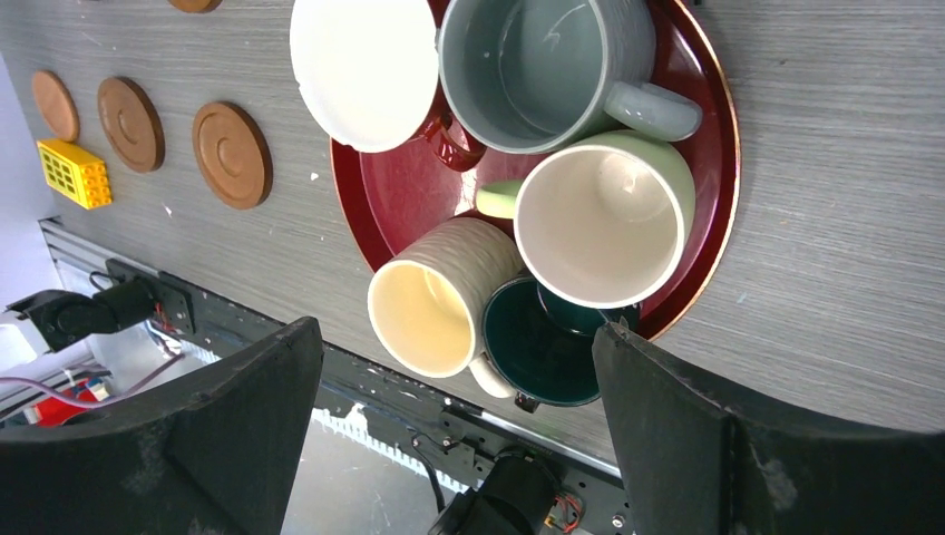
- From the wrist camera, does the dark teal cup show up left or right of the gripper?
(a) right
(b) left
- (a) right
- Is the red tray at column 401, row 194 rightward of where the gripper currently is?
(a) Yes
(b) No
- (b) No
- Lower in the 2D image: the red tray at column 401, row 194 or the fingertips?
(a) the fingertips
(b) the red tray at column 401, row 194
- (a) the fingertips
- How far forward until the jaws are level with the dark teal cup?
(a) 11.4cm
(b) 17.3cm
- (a) 11.4cm
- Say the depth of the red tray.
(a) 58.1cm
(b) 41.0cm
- (b) 41.0cm
